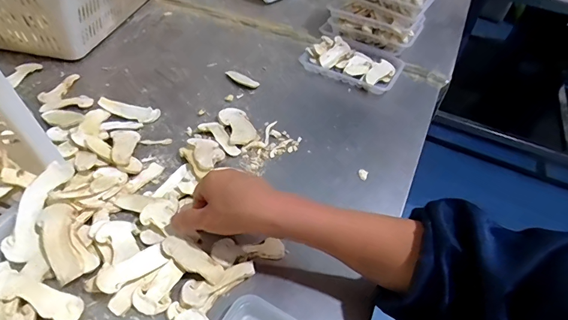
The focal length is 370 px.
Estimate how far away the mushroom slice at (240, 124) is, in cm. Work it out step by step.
Edges: (229, 107), (246, 144)
Physical size ≈ 6.2 cm
Size in pixels = √((246 - 229)² + (144 - 107)²) = 41 px
Depth = focal length · physical size / size in pixels = 370 · 6.2 / 41 = 56.0 cm
